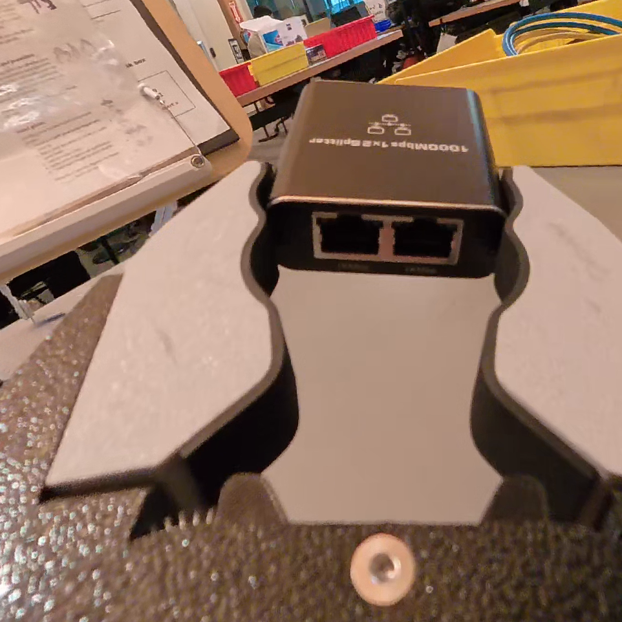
### Check if the point at 84,250 is closer to camera than the point at 273,183.
A. No B. Yes
A.

### Can you tell how far the point at 204,417 is from the camera?
A. 3.8 centimetres B. 7.3 centimetres C. 1.0 centimetres D. 2.0 centimetres
B.

### What's the as-the-crow-flies distance from the point at 84,250 to the point at 307,159?
A. 92.9 centimetres B. 320.8 centimetres C. 172.6 centimetres D. 596.2 centimetres
B.

### From the camera's point of view, is the point at 382,110 more than 8 centimetres away?
A. Yes B. No
A.

